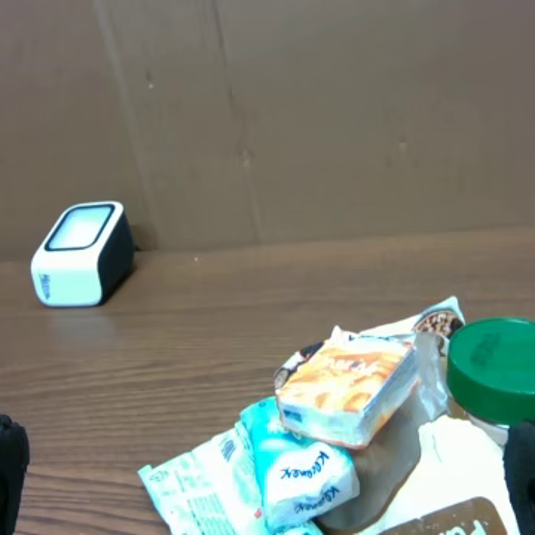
In the hand cam, gripper up or down to aim squarely at the small packet at 306,480?
down
gripper pushed 200 millimeters where it points... still short of the jar? True or false?
false
What left-right shift would put the TCP in line with the jar (millimeters)?
122 to the right
For alignment with the small packet at 306,480, is a left correction of the hand required? True or false?
false
How much reach is still needed along the approach axis to get level with the small packet at 306,480 (millimeters)?
96
